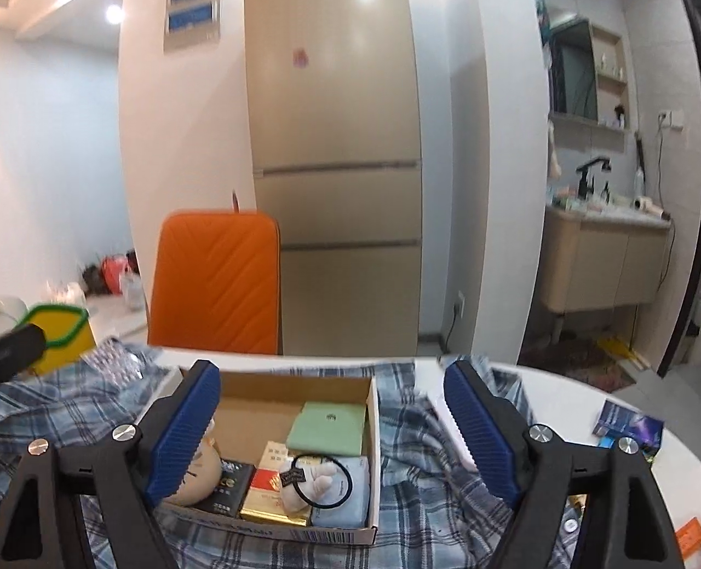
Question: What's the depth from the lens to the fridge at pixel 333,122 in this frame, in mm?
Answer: approximately 899 millimetres

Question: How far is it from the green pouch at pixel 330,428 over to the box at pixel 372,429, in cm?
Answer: approximately 4.3 centimetres

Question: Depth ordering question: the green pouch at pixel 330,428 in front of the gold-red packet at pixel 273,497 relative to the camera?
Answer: no

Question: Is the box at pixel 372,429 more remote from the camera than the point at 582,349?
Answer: no

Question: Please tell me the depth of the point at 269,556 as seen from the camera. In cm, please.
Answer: approximately 19.8 centimetres

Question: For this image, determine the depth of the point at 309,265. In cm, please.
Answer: approximately 107.2 centimetres

